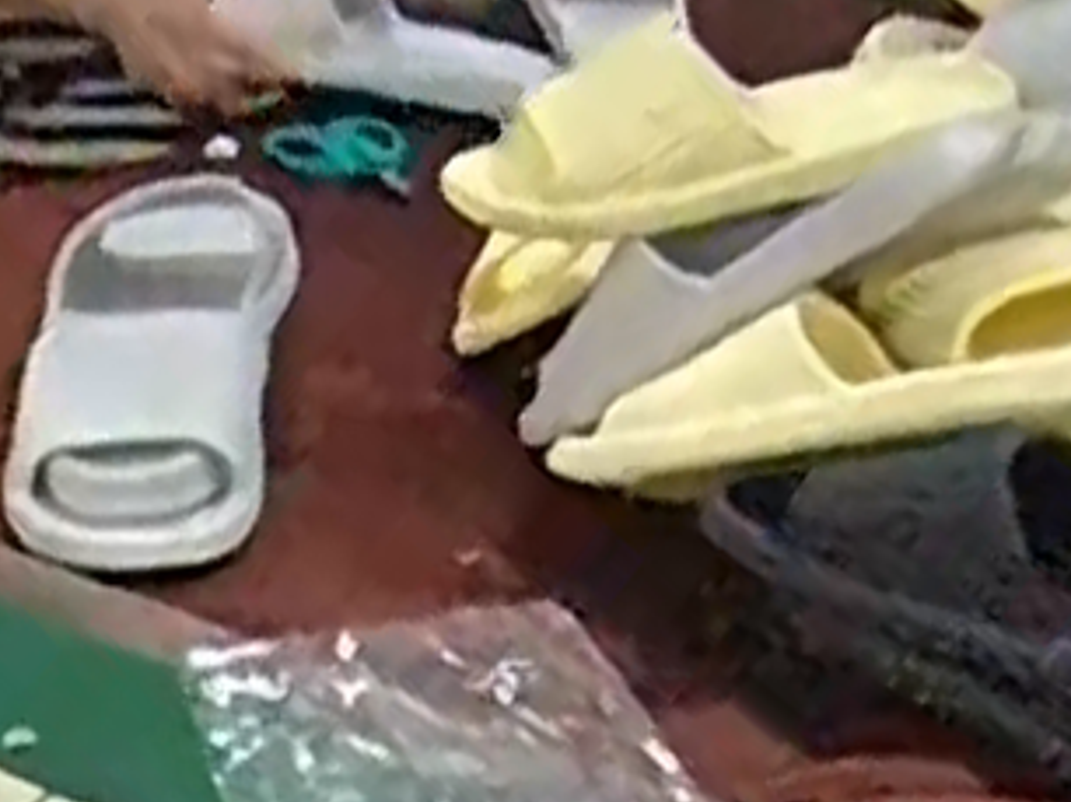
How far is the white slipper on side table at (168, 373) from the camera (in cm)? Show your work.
Endpoints: (180, 175), (117, 574)
True size ≈ 18.1 cm
Size in the image = √((180 − 117)² + (574 − 175)²) = 404 px
Focal length ≈ 2250 px
Distance from the camera = focal length × true size ÷ size in the image = 2250 × 18.1 ÷ 404 = 100.8 cm
